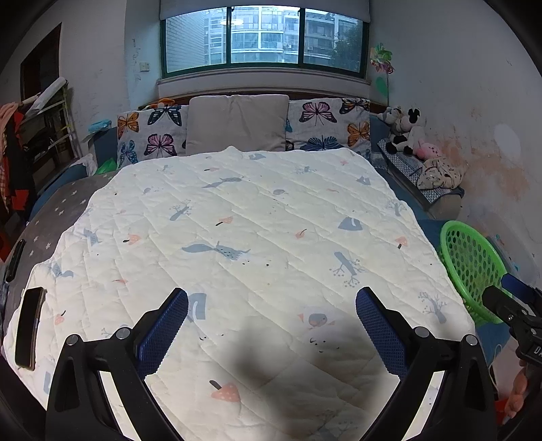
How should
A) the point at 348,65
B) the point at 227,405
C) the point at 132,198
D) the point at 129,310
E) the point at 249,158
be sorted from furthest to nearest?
the point at 348,65 → the point at 249,158 → the point at 132,198 → the point at 129,310 → the point at 227,405

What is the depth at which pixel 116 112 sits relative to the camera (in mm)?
1073

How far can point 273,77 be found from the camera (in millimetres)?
1526

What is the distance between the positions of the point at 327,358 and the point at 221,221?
26.4 cm

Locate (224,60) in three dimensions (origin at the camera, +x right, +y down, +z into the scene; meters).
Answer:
(-0.446, -1.654, 1.485)

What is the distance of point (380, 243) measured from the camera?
31.3 cm

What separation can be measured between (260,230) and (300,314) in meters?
0.153

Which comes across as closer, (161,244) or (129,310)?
(129,310)

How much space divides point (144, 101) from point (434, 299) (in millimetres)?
2067

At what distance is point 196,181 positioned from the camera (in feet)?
1.489

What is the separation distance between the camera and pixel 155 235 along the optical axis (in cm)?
32.4

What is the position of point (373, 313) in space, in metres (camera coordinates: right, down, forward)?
(0.050, 0.040, 0.087)

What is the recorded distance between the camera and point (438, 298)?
0.226 meters

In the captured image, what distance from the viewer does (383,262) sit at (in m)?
0.284

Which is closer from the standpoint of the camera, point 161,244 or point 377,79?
point 161,244

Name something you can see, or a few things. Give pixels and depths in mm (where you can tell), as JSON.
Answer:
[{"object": "green basket", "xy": [471, 268]}, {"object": "white quilt", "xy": [244, 237], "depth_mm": 321}]

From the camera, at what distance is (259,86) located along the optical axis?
5.156ft

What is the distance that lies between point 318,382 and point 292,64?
223.0cm
